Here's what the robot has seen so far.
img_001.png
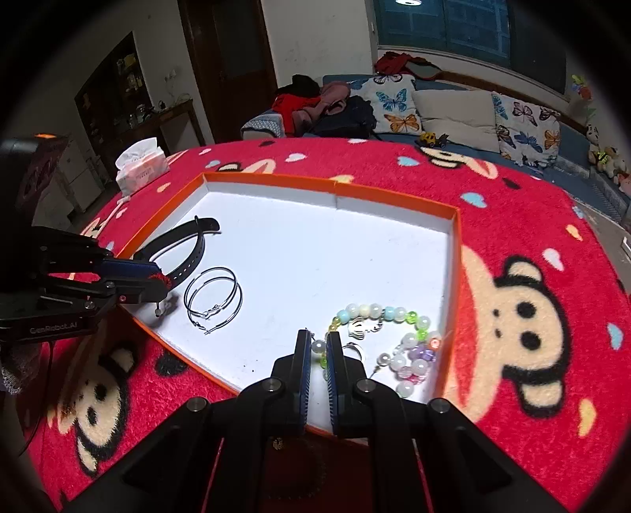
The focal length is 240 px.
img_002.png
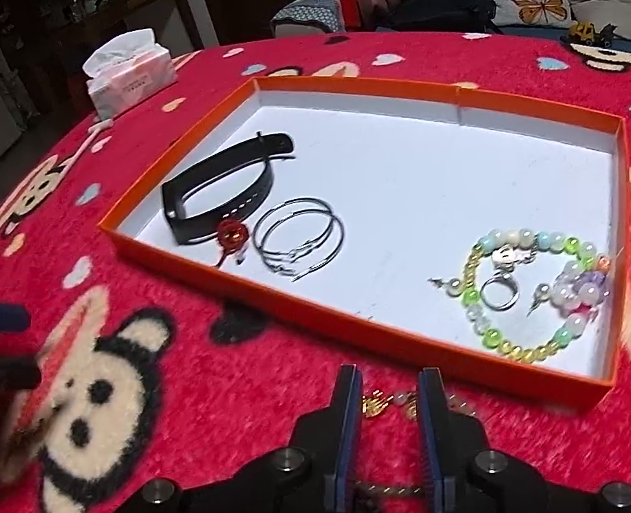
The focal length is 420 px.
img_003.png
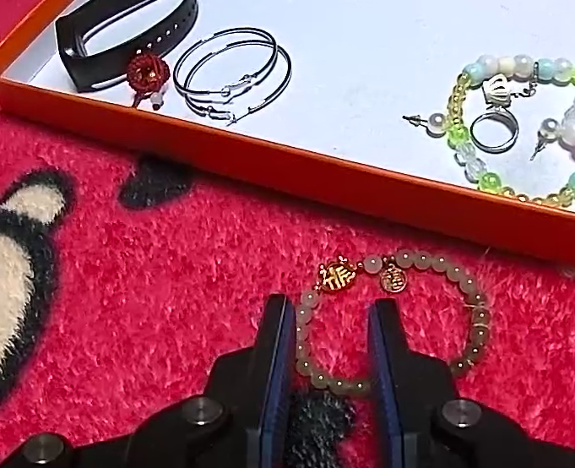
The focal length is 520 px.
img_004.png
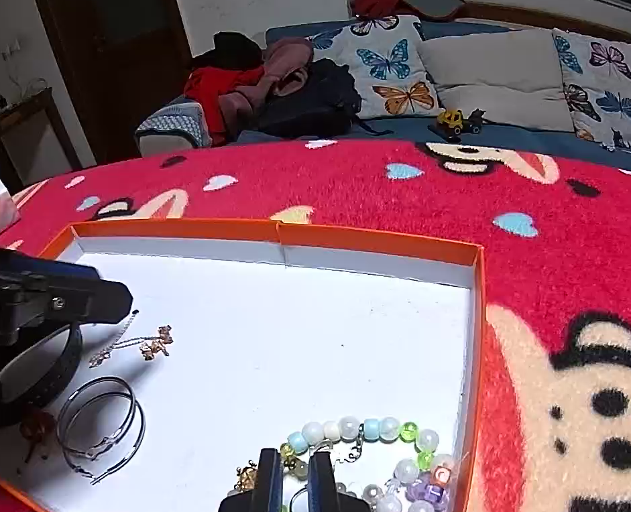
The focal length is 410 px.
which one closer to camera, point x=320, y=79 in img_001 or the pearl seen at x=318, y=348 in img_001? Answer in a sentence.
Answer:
The pearl seen at x=318, y=348 in img_001 is nearer.
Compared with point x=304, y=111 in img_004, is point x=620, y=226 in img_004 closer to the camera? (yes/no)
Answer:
Yes
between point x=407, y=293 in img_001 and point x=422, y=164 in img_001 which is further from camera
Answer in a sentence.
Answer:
Point x=422, y=164 in img_001 is more distant.
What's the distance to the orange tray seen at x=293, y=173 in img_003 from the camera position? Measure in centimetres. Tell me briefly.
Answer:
Somewhere near 16.8cm.
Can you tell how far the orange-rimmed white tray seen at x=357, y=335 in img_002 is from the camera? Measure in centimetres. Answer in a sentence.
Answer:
The orange-rimmed white tray seen at x=357, y=335 in img_002 sits about 17.3cm away.
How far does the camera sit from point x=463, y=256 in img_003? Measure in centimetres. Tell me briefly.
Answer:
Roughly 15.9cm.
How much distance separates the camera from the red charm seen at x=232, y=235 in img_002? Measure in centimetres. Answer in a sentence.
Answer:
The camera is 25.1cm from the red charm seen at x=232, y=235 in img_002.
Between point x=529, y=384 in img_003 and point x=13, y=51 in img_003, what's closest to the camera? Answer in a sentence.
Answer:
It's point x=529, y=384 in img_003.
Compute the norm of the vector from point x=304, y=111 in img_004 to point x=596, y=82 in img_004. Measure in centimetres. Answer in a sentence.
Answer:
It comes to 118.1cm.
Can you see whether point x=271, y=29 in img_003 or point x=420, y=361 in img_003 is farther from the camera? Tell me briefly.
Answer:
Point x=271, y=29 in img_003.
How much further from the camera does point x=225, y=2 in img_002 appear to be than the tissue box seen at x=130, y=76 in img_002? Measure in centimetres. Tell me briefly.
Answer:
Something like 180.4cm.
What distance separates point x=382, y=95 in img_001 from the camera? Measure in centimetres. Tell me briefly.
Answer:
123.1cm.
